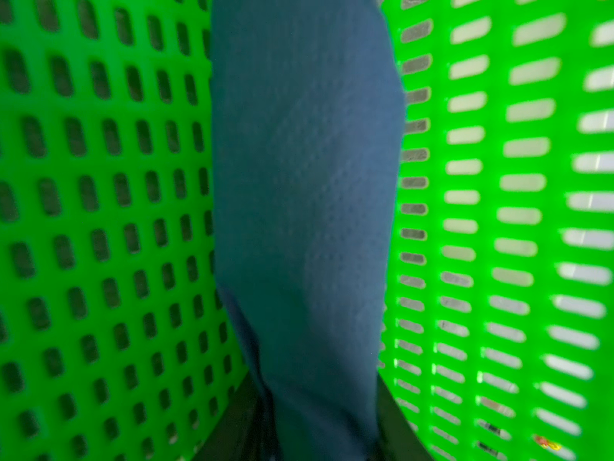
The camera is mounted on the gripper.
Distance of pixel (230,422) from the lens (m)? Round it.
0.07
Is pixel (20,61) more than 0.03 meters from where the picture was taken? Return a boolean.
True
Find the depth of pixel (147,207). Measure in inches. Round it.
3
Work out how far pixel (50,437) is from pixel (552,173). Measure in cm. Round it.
16
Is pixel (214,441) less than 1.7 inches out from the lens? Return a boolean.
False
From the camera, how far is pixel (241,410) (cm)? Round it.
7
